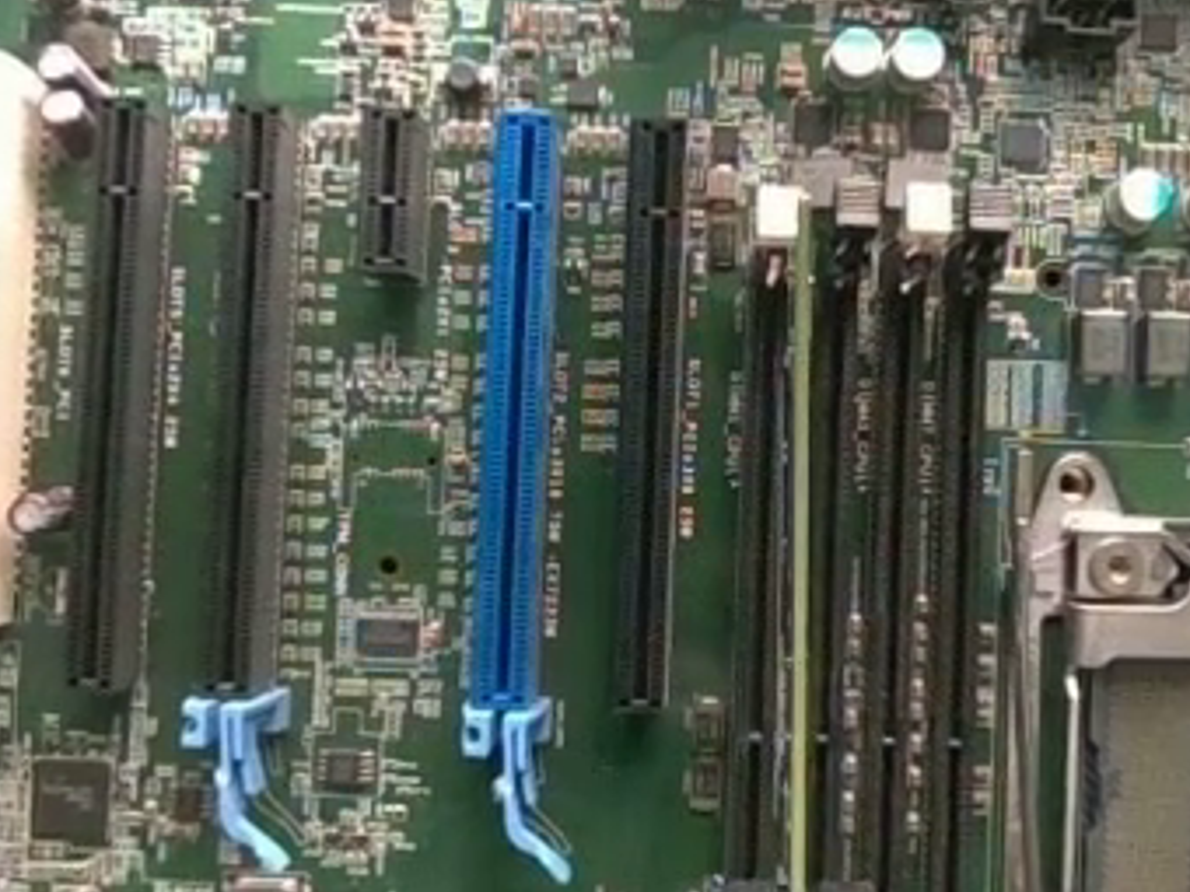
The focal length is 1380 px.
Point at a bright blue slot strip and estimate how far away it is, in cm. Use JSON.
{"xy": [502, 725], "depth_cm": 20.4}
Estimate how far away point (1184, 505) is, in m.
0.221
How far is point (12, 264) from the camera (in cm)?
21.1
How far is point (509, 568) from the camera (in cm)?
21.0
